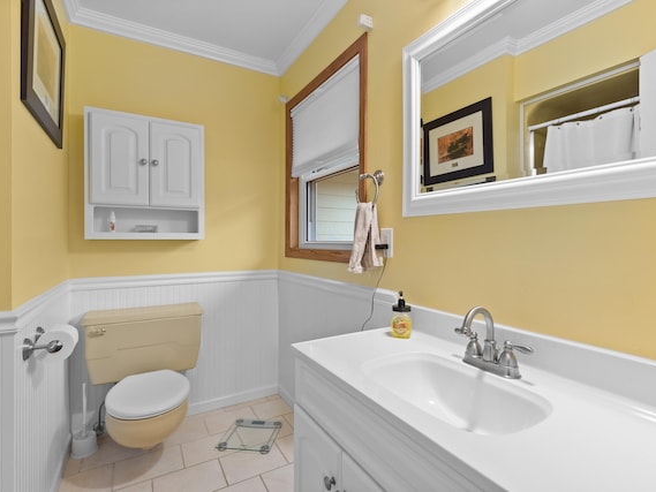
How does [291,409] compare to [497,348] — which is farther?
[291,409]

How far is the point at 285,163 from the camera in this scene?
8.42 ft

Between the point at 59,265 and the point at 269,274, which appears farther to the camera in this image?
the point at 269,274

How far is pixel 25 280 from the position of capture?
1.22 metres

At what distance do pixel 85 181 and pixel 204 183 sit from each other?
2.20ft

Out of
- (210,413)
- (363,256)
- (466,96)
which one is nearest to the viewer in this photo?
(466,96)

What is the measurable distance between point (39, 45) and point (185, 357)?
5.52 feet

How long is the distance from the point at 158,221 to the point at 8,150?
3.92 feet

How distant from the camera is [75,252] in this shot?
6.60 ft

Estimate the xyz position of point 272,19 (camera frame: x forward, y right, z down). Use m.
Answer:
(2.08, -0.34, -1.40)

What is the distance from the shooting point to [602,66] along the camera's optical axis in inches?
31.9

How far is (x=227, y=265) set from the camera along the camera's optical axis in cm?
246

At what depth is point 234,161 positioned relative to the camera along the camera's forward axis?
8.15 ft

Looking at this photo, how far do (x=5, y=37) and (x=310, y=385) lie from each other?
1465 millimetres

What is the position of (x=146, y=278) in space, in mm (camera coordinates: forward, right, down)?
(2193, -1180, 210)

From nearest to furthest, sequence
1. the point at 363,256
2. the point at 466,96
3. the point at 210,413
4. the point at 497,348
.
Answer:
1. the point at 497,348
2. the point at 466,96
3. the point at 363,256
4. the point at 210,413

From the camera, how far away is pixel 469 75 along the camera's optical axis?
116cm

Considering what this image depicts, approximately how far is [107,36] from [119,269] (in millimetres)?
1446

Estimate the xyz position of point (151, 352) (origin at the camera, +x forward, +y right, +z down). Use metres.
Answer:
(1.99, -1.04, 0.63)

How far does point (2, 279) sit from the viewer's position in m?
1.07

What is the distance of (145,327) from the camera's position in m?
1.99

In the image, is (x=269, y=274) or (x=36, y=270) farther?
(x=269, y=274)

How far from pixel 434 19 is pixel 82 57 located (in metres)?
2.04
